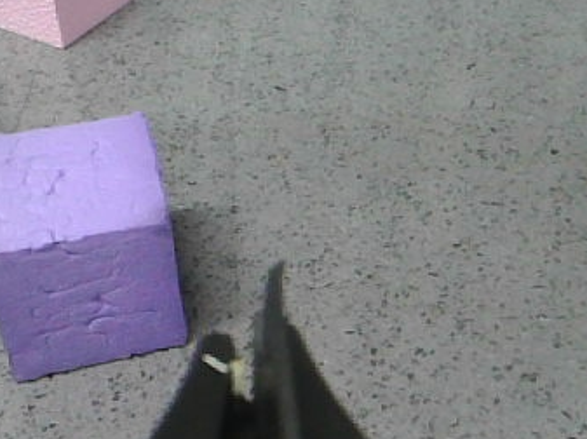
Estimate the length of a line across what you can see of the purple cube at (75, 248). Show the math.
Real size ≈ 8.1 cm
Edges: (55, 128), (94, 363)
Size in the image = √((94 − 55)² + (363 − 128)²) = 238 px
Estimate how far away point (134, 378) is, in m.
0.286
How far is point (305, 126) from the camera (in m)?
0.389
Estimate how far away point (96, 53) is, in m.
0.450
